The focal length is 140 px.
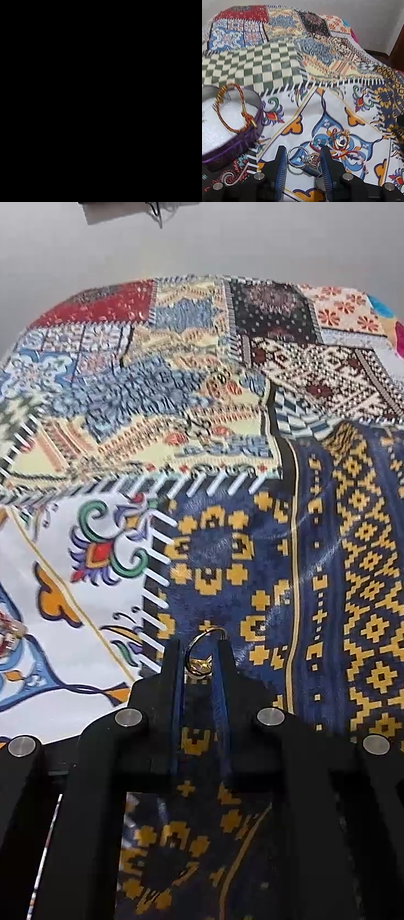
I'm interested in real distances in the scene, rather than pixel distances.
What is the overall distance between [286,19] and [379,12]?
157.9 centimetres

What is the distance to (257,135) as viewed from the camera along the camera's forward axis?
14.8 cm

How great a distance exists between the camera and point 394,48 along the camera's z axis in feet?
5.667

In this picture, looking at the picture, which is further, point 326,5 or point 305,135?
point 326,5

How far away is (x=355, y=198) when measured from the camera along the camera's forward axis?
0.054 meters

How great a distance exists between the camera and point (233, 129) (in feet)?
0.387

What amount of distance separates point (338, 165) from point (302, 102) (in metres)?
0.108

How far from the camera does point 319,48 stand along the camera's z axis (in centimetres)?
28.0

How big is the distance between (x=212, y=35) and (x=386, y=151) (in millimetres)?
543

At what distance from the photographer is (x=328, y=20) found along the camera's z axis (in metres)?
0.645

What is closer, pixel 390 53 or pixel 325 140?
pixel 325 140

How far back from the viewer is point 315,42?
1.023ft

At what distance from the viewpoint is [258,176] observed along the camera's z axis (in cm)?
7.2

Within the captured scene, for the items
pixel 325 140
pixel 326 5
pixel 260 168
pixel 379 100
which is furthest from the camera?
pixel 326 5

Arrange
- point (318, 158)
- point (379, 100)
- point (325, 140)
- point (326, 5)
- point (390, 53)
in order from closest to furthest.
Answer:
point (318, 158)
point (325, 140)
point (379, 100)
point (326, 5)
point (390, 53)

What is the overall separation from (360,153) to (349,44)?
0.575 m

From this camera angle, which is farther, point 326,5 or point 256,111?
point 326,5

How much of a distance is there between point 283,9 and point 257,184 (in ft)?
2.371

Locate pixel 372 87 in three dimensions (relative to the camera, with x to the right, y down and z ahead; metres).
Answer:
(0.123, -0.027, 0.228)

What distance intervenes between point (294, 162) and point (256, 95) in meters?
0.086

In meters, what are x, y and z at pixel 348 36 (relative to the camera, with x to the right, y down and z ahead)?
(0.234, -0.338, 0.645)

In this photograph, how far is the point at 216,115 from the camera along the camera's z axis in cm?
13.7

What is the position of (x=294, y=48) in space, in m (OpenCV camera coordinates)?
(-0.016, -0.093, 0.235)
